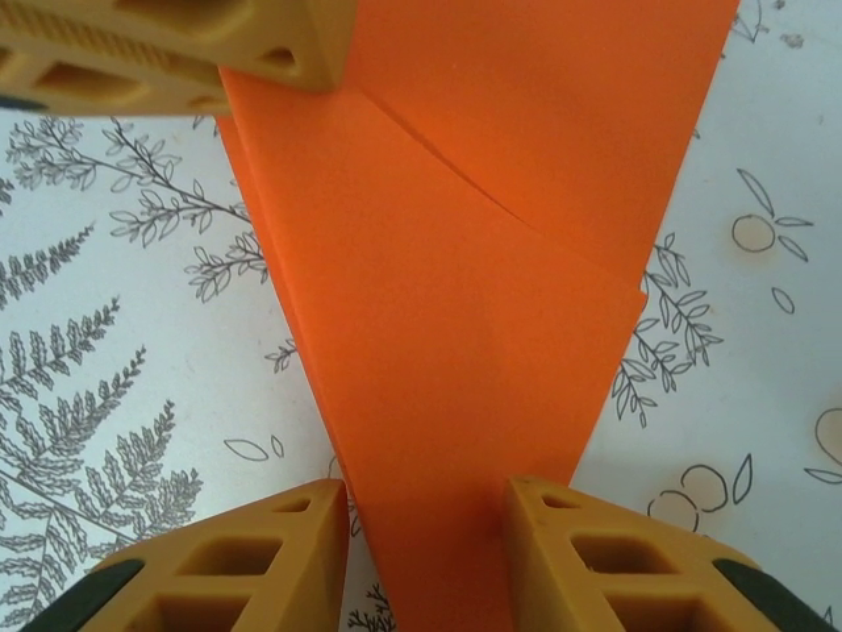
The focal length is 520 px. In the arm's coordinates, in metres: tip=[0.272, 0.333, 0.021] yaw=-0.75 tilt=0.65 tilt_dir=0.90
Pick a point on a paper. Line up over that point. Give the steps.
Paper: at (461, 331)
Where the gripper would land: (425, 503)
Gap right in the image ≈ 0.007 m
Gap up in the image ≈ 0.032 m
Image right, in the arm's axes = (cos(yaw), sin(yaw)) = (cos(-0.75), sin(-0.75)) = (0.732, -0.682)
Image up, in the arm's axes = (-sin(yaw), cos(yaw)) = (0.682, 0.732)
Move = gap right × image right + gap up × image up = 0.007 × (0.732, -0.682) + 0.032 × (0.682, 0.732) = (0.027, 0.019) m
New position = tip + move = (0.272, 0.333) + (0.027, 0.019) = (0.299, 0.352) m
Length of the move = √(0.027² + 0.019²) = 0.033 m
Lined up already (within 0.02 m)? 0.033 ≥ 0.02, so no
